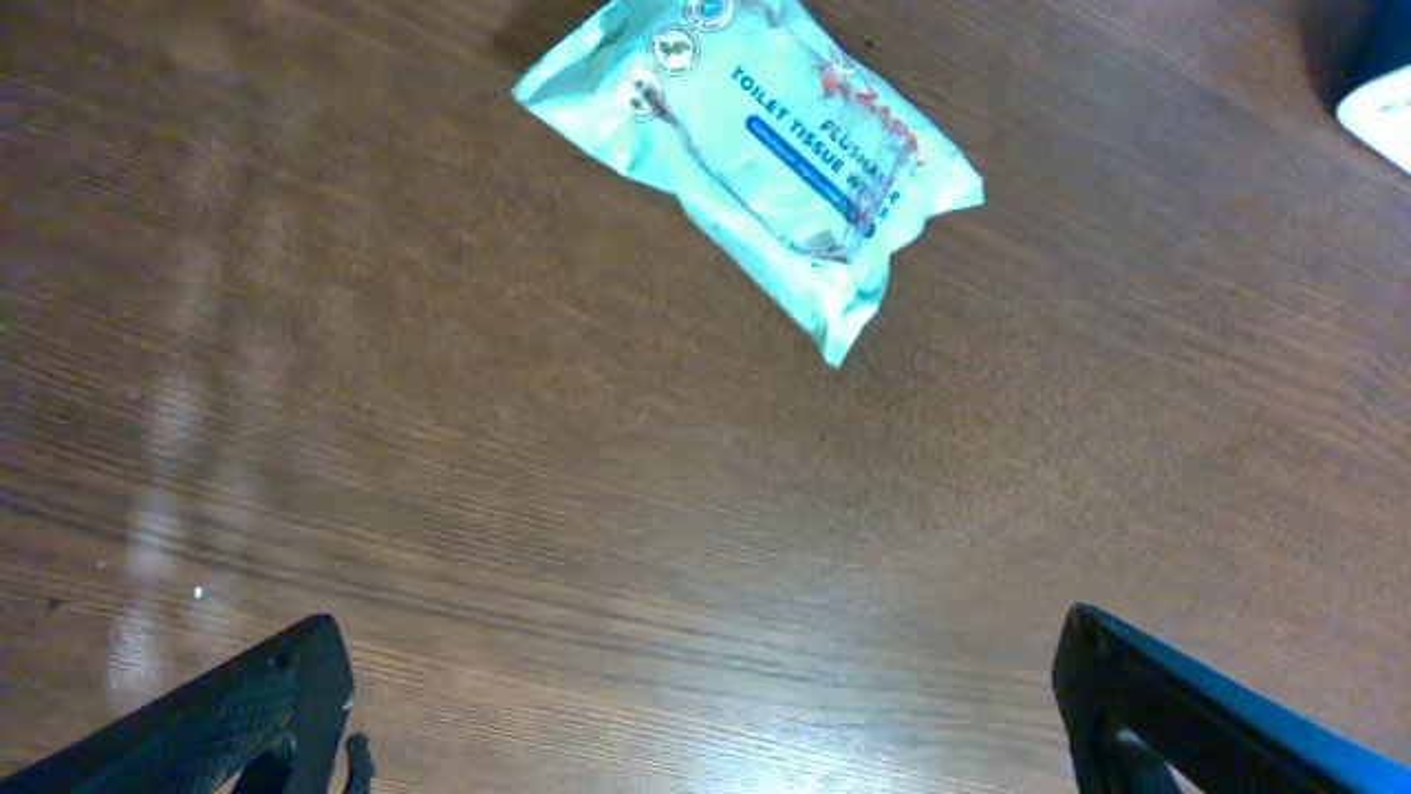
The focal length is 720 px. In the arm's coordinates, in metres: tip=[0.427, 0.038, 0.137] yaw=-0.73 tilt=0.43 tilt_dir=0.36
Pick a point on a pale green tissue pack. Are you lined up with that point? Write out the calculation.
Pale green tissue pack: at (750, 153)
Where the gripper would land: (615, 465)
Error right in the picture ≈ 0.034 m
Error up in the picture ≈ 0.094 m
Picture right, in the arm's axes = (cos(yaw), sin(yaw)) = (cos(-0.73), sin(-0.73)) = (0.745, -0.667)
Picture up, in the arm's axes = (-sin(yaw), cos(yaw)) = (0.667, 0.745)
Move = error right × picture right + error up × picture up = 0.034 × (0.745, -0.667) + 0.094 × (0.667, 0.745) = (0.088, 0.047) m
Target = tip + move = (0.427, 0.038) + (0.088, 0.047) = (0.515, 0.085) m
Length of the move = √(0.088² + 0.047²) = 0.100 m
Lined up (within 0.02 m)? 0.100 ≥ 0.02, so no
